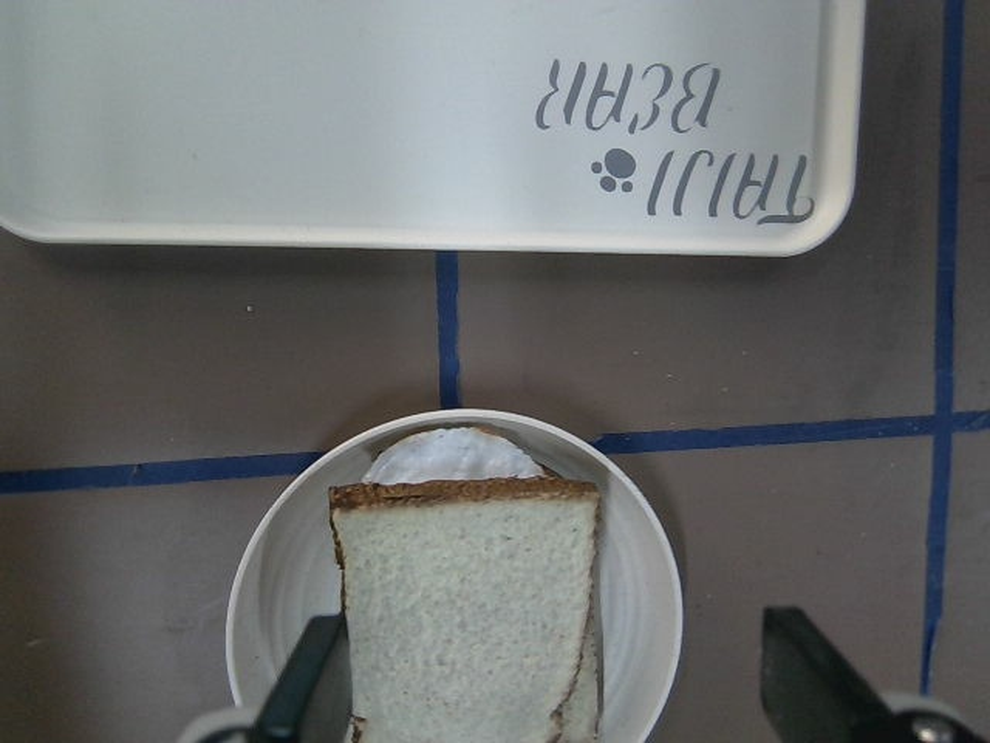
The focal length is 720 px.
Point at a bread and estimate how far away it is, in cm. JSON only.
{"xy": [469, 571], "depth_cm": 29.3}
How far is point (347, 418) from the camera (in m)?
0.33
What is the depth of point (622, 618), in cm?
34.1
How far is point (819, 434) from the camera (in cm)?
35.2
